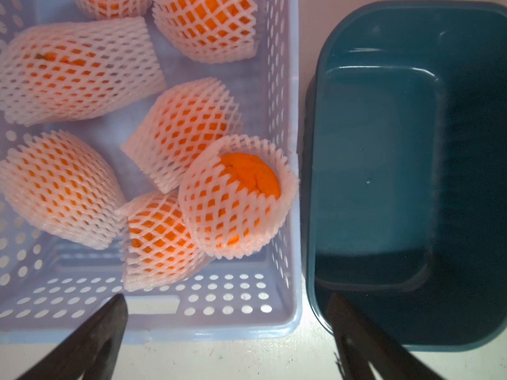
Question: If we only count the gripper's forward direction, how far is the dark teal tub at x=417, y=149 from the fingertips? No need to be exact.
Answer: approx. 0.15 meters

Question: how far is the light blue basket at x=30, y=282 in front of gripper along the direction its pointing
No need to be exact.
Answer: approx. 0.08 meters

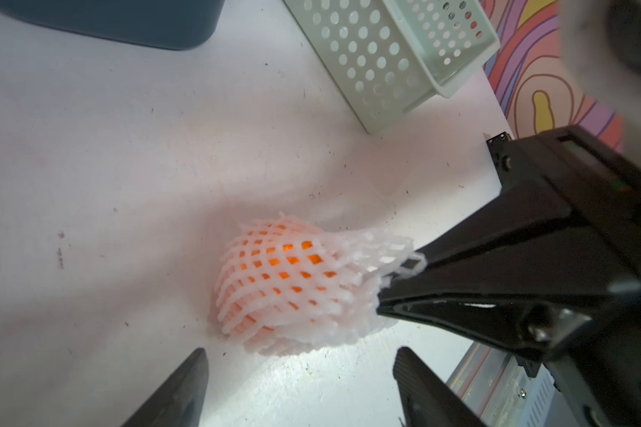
Question: If we only count the gripper's forward direction, how far is the mint perforated basket at x=401, y=52 from the fingertips? No need to be exact.
Answer: approx. 0.18 meters

